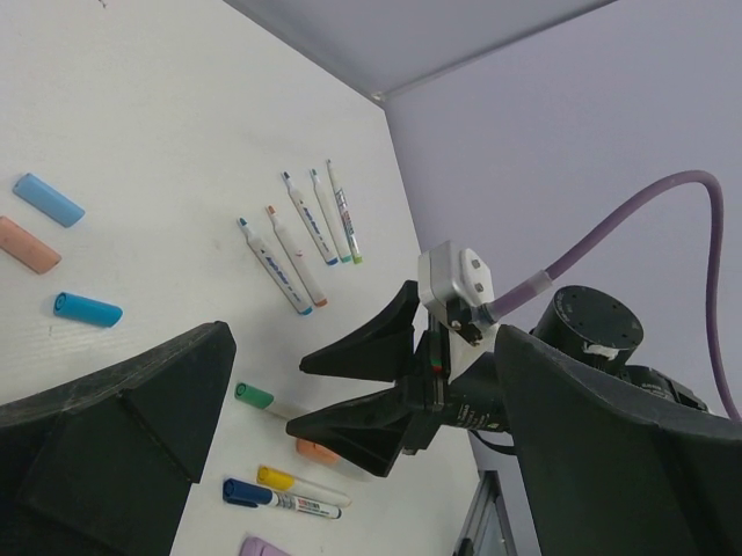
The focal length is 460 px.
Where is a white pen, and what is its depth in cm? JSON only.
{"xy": [261, 249], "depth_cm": 38.6}
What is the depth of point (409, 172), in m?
0.861
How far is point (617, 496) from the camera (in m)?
0.074
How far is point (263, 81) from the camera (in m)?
0.467
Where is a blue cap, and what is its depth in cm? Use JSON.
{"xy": [238, 492], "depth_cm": 29.9}
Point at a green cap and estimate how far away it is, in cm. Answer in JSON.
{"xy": [248, 394], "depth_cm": 33.2}
